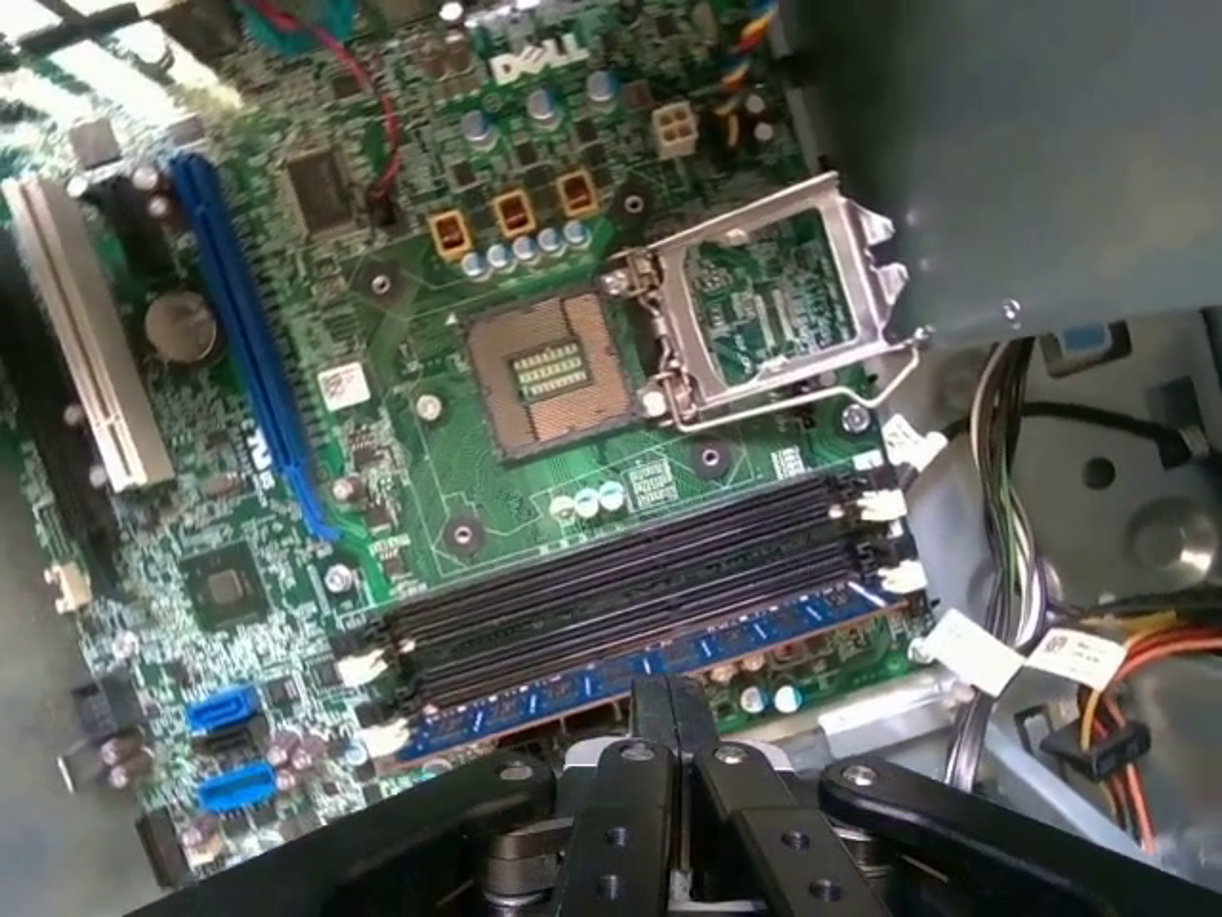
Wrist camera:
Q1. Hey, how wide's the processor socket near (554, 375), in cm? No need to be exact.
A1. 4 cm

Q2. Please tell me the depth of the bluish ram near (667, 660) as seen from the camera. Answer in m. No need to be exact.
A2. 0.20 m

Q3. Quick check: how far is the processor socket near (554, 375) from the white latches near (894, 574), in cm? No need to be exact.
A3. 11 cm

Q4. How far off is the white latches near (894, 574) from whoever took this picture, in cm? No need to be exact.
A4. 21 cm

